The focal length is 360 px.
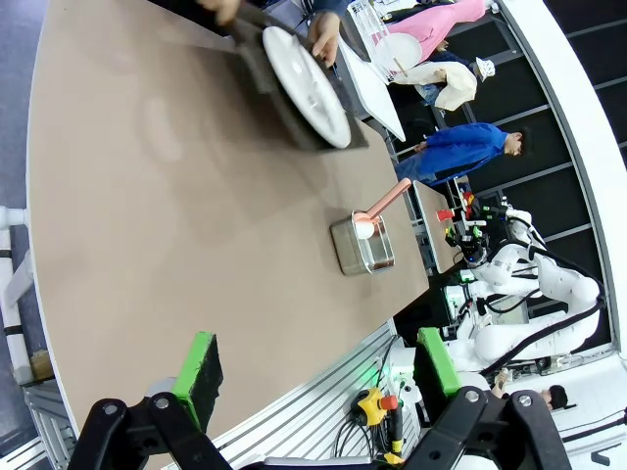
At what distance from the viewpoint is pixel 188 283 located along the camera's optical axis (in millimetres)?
367

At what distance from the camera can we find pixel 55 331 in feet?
0.743

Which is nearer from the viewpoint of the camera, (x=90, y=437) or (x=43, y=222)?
(x=90, y=437)

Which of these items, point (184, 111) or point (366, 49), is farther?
point (366, 49)

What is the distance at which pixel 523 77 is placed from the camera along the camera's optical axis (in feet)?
12.646

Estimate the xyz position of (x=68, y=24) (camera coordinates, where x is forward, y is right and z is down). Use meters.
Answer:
(0.286, -0.284, -0.250)

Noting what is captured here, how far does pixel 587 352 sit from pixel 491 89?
376.4 cm

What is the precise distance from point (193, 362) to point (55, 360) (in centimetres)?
18.9

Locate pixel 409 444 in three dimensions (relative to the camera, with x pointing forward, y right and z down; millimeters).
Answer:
(1066, 334, 707)

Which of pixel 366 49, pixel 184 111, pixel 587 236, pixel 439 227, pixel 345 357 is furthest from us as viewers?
pixel 587 236

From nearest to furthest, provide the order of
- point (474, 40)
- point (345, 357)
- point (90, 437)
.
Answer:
point (90, 437)
point (345, 357)
point (474, 40)

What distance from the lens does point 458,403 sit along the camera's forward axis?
0.096 metres

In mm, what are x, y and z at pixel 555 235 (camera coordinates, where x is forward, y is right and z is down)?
(3894, 3169, -64)

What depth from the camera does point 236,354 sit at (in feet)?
1.291

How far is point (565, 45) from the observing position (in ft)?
11.006

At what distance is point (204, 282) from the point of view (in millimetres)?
386

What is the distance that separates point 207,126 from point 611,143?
4888 millimetres

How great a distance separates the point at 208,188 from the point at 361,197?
520 millimetres

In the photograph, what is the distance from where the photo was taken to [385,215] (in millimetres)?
1007

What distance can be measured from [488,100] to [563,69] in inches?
47.67

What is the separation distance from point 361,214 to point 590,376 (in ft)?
14.512

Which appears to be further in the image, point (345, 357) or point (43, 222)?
point (345, 357)

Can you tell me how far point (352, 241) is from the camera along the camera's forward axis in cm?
64.7
